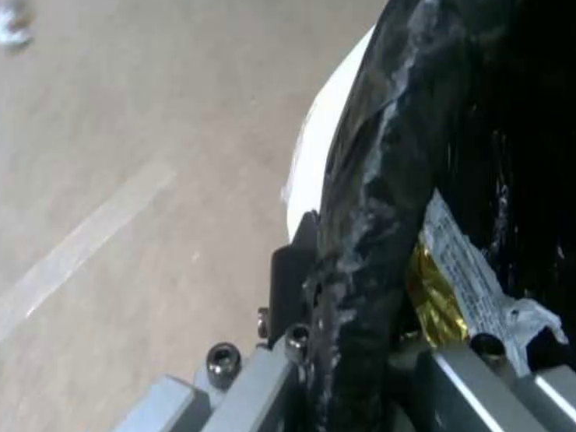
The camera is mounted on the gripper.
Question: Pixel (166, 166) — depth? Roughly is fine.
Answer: 53 cm.

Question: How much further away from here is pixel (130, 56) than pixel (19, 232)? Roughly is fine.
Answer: 10 cm.

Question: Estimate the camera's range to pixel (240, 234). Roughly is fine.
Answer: 48 cm.

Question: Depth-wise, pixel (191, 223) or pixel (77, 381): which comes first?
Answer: Pixel (77, 381).

